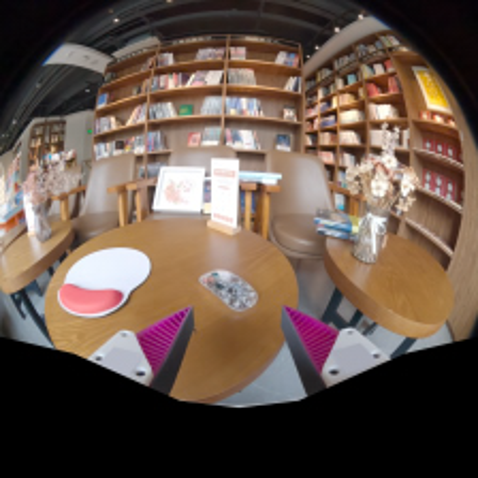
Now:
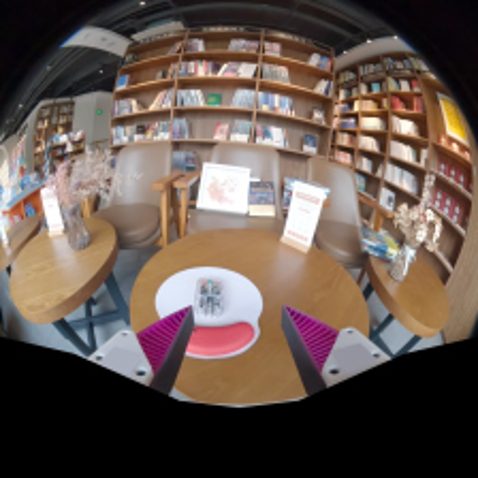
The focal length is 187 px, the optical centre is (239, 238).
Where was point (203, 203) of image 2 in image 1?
[160, 205]
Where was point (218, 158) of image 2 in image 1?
[176, 162]
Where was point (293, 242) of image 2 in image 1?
[219, 225]
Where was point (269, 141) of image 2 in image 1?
[240, 145]
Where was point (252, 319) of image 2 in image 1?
[126, 288]
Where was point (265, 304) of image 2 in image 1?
[150, 278]
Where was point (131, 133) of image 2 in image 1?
[111, 149]
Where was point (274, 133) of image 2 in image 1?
[243, 136]
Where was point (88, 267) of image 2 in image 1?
[43, 252]
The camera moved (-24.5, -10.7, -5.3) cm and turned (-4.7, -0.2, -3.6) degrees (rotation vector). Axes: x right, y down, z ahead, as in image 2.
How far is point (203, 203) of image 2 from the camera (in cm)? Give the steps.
In image 1: (160, 205)
Lens distortion: too large to triangulate
Depth by eye ≈ 107.3 cm
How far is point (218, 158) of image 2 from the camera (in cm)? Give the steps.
In image 1: (176, 162)
Lens distortion: too large to triangulate
Depth by eye ≈ 112.7 cm
